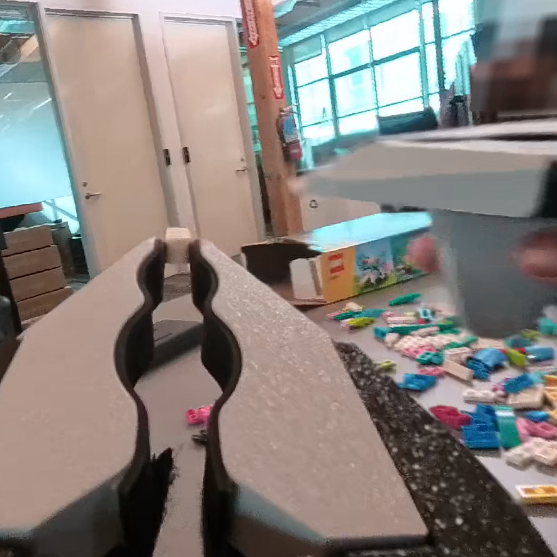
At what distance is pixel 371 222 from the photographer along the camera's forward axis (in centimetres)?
78.2

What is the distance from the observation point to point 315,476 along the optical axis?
73 millimetres

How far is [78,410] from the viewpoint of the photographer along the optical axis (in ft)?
0.24

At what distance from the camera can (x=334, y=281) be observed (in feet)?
1.99

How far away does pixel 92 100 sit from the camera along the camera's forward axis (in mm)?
4166

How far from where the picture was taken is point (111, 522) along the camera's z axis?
6.6cm
